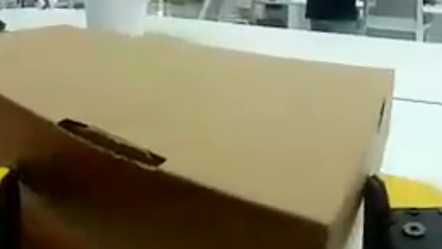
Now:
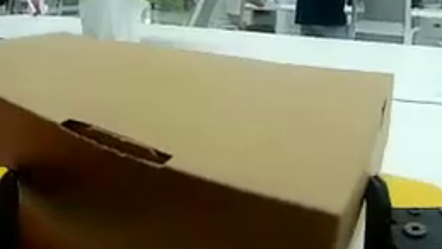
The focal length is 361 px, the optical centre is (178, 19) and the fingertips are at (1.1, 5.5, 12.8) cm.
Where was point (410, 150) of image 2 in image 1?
[412, 149]
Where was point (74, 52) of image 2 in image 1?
[75, 46]
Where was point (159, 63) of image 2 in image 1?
[160, 58]
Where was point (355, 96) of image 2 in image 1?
[355, 94]
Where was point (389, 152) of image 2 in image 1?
[389, 151]
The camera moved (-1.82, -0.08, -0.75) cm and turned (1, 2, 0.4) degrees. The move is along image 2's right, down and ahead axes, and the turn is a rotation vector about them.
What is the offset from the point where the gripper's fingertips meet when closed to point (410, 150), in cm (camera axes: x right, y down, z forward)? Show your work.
Match in image 1: (412, 149)
Lens distortion: too large to triangulate
Depth by eye ≈ 26.5 cm
Right of the camera ≈ 21.3 cm
Down from the camera ≈ 12.1 cm
From the fingertips = (right, down, depth) − fingertips = (21.3, 12.1, 26.5) − (1.1, 5.5, 12.8) = (20.2, 6.6, 13.7) cm
Between the fingers? no
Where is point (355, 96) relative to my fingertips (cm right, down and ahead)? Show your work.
Match in image 1: (355, 94)
Lens distortion: too large to triangulate
Depth by eye ≈ 14.1 cm
Right of the camera ≈ 7.7 cm
Down from the camera ≈ 3.4 cm
From the fingertips = (right, down, depth) − fingertips = (7.7, 3.4, 14.1) − (1.1, 5.5, 12.8) = (6.6, -2.1, 1.3) cm
Between the fingers? no
